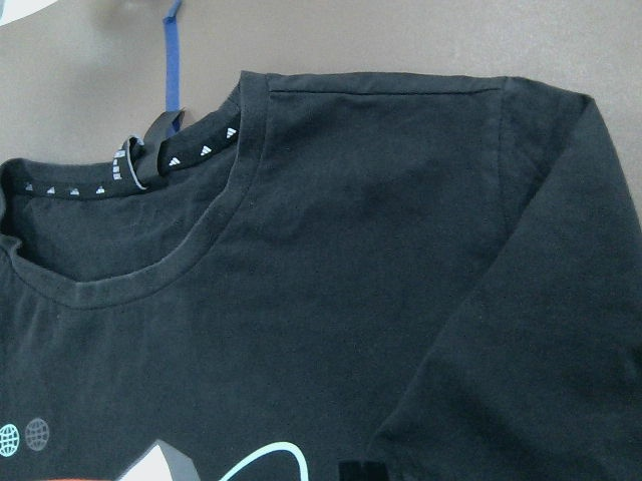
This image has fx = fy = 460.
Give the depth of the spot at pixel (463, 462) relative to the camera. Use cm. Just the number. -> 19.0
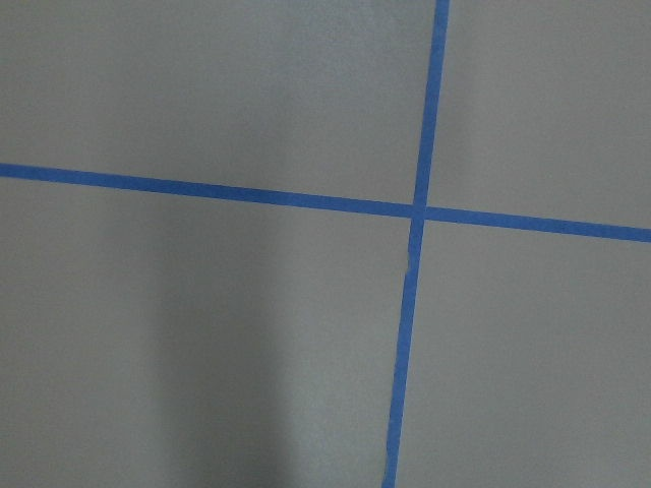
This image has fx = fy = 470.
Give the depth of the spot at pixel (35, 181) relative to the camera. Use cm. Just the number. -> 34.6
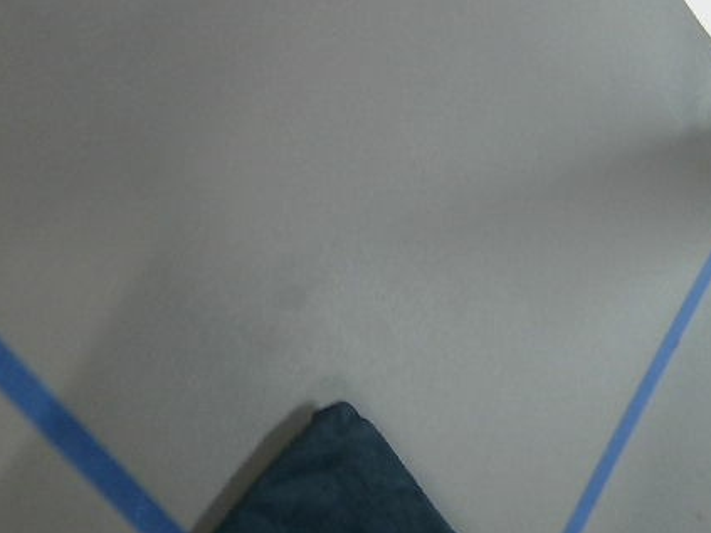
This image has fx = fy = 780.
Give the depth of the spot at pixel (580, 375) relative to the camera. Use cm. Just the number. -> 37.6
